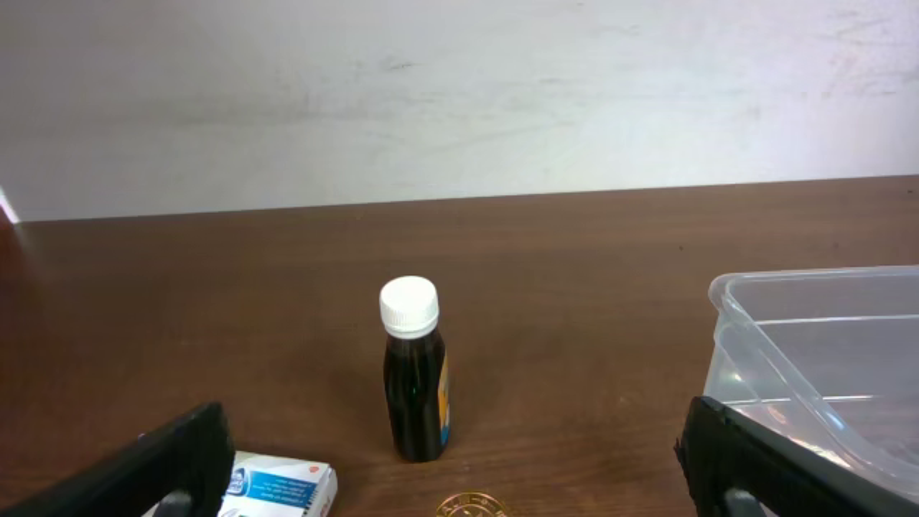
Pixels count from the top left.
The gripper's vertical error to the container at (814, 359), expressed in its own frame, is 0.117 m down.
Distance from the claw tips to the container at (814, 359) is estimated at 0.307 m.
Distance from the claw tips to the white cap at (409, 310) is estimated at 0.143 m.
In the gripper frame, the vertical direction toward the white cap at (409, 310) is down.
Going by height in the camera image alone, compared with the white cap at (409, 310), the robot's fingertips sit lower.
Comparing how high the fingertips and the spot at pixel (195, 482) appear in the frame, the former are higher.
